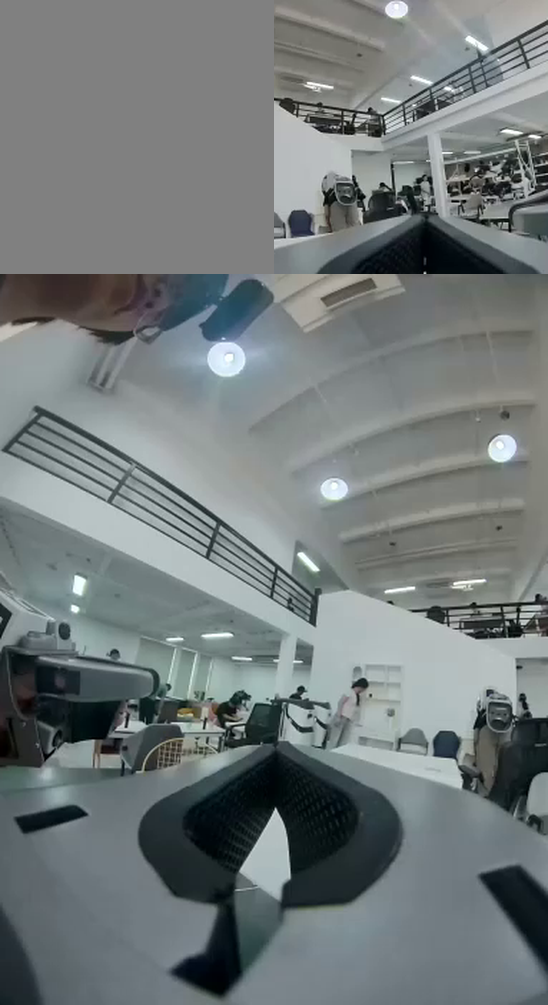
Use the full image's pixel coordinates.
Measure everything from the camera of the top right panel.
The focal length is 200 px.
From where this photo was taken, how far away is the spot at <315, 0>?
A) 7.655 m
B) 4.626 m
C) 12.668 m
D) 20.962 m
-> B)
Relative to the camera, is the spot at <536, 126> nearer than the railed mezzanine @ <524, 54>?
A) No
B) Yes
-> A)
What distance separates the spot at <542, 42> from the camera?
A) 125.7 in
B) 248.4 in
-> A)
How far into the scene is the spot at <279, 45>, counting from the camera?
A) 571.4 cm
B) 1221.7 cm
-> A)
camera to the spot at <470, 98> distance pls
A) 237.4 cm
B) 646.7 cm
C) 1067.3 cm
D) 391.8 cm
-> D)
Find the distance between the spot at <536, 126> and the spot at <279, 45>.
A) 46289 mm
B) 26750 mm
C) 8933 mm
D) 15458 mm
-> C)
